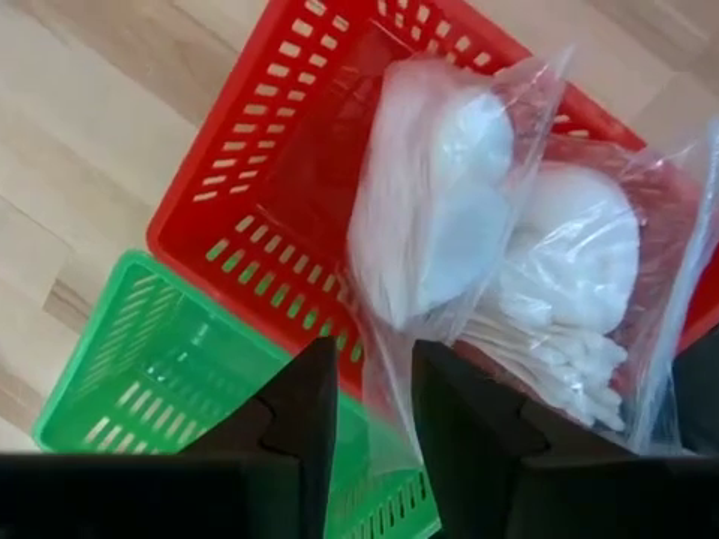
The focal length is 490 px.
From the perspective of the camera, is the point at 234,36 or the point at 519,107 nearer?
the point at 519,107

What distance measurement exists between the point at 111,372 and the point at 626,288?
0.206m

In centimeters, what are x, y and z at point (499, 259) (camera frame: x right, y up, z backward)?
(3.8, 0.3, -13.5)

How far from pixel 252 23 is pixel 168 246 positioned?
0.303 ft

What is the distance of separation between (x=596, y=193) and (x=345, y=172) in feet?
0.318

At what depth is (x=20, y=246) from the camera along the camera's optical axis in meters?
0.230

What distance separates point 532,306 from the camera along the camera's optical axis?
141mm

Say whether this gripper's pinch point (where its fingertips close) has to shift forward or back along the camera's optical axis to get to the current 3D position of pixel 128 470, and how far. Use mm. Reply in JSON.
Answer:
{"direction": "back", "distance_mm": 75}

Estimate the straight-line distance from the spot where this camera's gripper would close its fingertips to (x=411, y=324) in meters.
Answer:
0.026

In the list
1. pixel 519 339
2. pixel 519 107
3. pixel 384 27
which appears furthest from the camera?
pixel 384 27

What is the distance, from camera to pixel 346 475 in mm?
251

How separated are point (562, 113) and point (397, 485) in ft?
0.545

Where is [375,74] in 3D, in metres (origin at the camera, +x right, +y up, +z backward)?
(0.006, 0.073, -0.182)

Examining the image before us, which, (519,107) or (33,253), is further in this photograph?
(33,253)

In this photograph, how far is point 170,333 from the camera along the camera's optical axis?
0.774 feet

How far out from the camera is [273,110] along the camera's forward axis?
0.161m

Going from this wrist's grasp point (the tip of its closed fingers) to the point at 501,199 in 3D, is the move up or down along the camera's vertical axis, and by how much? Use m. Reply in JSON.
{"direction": "up", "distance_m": 0.037}

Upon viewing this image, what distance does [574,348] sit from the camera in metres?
0.143

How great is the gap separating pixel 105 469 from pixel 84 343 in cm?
16.3

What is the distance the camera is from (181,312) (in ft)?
0.761

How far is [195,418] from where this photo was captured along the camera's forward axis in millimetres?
248

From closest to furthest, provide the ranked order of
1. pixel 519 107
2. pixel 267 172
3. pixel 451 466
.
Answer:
pixel 451 466
pixel 519 107
pixel 267 172

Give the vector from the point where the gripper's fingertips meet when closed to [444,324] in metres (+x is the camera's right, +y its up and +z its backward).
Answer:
(0.019, 0.004, -0.025)

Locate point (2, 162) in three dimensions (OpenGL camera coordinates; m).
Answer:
(-0.166, 0.050, -0.215)

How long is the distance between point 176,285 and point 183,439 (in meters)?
0.116

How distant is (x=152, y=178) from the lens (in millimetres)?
209

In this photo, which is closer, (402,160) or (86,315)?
(402,160)
